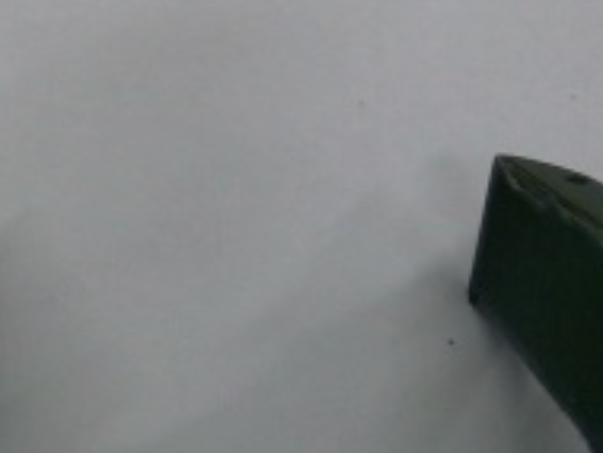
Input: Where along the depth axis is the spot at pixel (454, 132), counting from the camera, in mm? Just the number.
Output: 126
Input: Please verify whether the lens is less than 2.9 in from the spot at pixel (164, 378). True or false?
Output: False.
